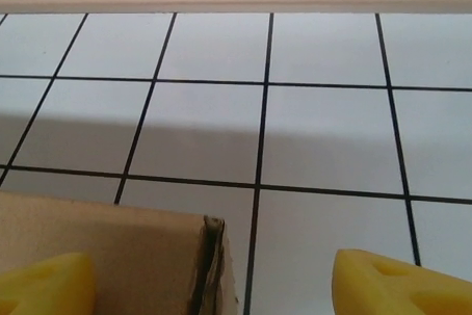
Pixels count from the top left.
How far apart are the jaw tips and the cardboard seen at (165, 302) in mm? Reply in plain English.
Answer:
18 mm.
